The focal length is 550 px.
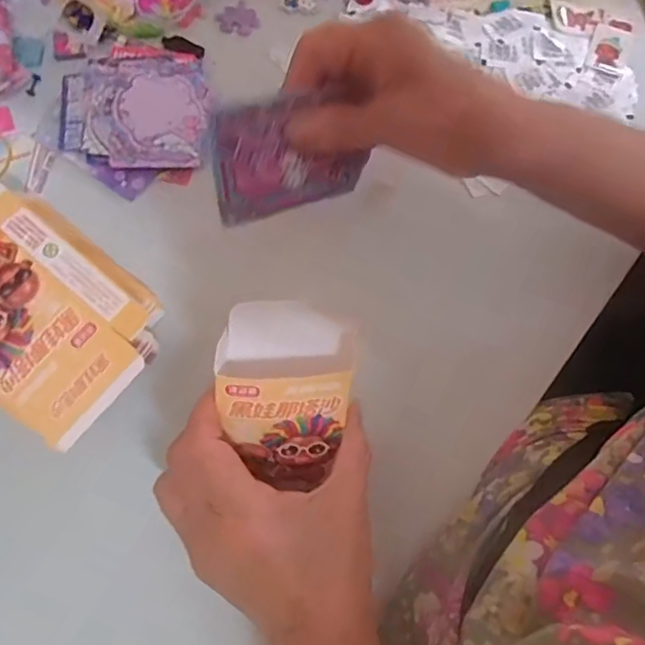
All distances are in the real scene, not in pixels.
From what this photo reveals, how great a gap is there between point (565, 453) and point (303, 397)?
154 mm

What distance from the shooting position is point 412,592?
0.941 ft

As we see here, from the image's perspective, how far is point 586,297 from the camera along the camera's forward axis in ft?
1.205

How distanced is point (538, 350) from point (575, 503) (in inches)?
5.87

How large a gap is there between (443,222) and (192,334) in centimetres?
18.9

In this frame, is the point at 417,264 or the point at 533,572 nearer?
the point at 533,572

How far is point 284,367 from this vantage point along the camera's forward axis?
27.5 cm

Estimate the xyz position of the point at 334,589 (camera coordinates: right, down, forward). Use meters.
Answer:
(0.005, 0.119, 0.244)

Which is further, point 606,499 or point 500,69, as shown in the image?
point 500,69

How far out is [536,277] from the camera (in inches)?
14.91

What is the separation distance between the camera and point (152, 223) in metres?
0.370

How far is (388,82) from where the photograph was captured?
261 millimetres

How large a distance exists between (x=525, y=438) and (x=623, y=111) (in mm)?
259

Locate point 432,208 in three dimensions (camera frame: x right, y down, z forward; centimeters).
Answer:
(7.7, -8.0, 38.4)

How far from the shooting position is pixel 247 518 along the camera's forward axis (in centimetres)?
23.8

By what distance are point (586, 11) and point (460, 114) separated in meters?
0.258

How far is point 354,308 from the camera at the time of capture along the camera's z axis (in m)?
0.413

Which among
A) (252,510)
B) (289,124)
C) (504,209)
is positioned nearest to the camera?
(252,510)

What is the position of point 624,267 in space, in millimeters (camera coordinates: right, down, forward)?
(193, -35, 351)

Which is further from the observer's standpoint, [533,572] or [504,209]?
[504,209]

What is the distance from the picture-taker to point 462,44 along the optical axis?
16.29 inches

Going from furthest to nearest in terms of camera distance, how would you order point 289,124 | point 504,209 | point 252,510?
point 504,209
point 289,124
point 252,510

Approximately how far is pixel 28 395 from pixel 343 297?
219 mm
